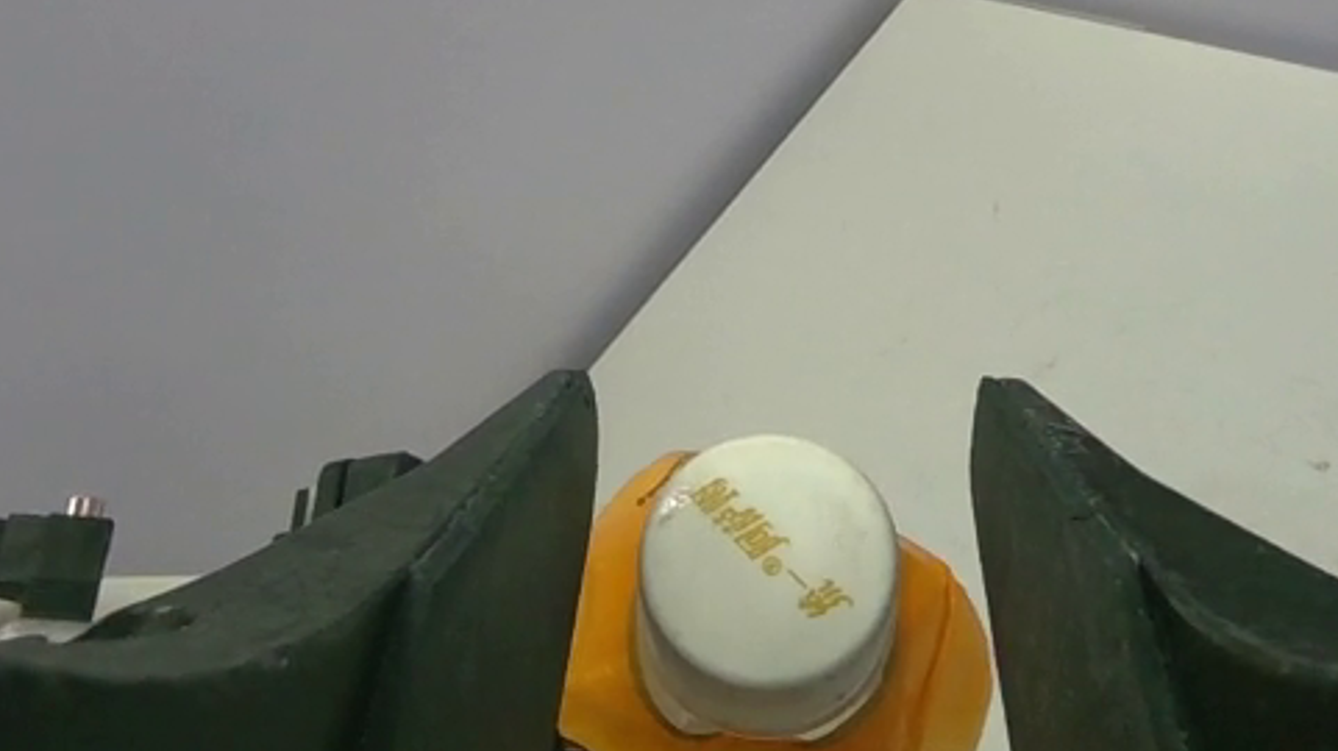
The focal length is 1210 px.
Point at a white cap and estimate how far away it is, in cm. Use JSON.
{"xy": [766, 546], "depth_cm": 13.4}
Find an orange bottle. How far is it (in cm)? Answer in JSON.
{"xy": [774, 702], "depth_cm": 13.2}
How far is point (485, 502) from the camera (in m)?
0.10
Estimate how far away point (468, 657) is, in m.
0.09
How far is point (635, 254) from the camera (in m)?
0.86
